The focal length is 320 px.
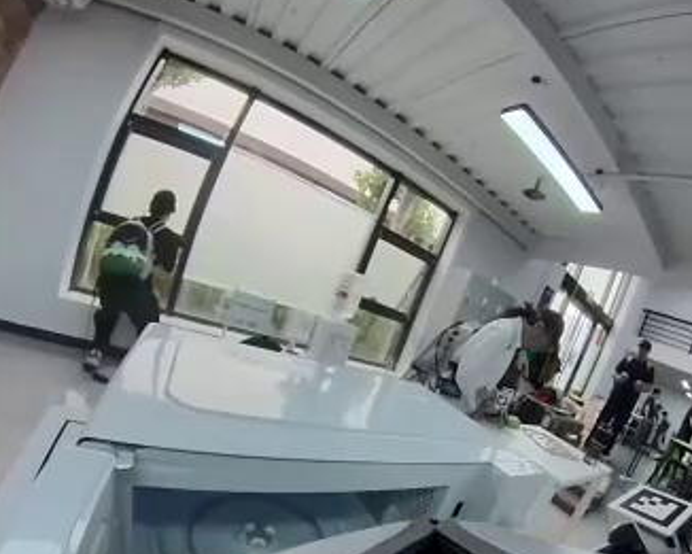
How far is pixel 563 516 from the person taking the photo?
1821 mm

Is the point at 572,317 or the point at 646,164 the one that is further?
the point at 572,317

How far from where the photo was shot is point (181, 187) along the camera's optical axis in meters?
3.054

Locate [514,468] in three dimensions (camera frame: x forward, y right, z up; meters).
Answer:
(0.283, 0.185, -0.212)

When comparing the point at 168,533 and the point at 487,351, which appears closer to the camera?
the point at 168,533

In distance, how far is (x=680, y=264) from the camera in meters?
2.308

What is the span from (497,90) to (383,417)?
2.636 m

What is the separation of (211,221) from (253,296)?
0.919 meters

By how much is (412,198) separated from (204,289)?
97.88 inches

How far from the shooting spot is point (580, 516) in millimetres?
1228

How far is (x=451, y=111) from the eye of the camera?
2731 millimetres

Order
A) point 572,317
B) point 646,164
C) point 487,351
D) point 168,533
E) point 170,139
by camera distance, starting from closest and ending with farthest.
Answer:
point 168,533, point 487,351, point 646,164, point 170,139, point 572,317

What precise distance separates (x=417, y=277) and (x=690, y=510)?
13.193 ft

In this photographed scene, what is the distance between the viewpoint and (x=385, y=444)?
268 millimetres

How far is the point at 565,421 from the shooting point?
3368mm

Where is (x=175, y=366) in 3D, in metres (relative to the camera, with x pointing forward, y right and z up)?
(0.308, -0.172, -0.079)

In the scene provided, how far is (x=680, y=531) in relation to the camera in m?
0.110

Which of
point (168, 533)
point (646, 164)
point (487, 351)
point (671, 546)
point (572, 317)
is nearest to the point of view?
point (671, 546)

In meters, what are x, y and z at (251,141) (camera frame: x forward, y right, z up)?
(3.252, -0.937, 1.333)

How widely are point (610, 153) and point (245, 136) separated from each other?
309.7cm

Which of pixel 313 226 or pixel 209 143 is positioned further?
pixel 313 226

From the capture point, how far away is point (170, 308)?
10.077 feet

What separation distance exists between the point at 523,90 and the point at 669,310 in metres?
5.706
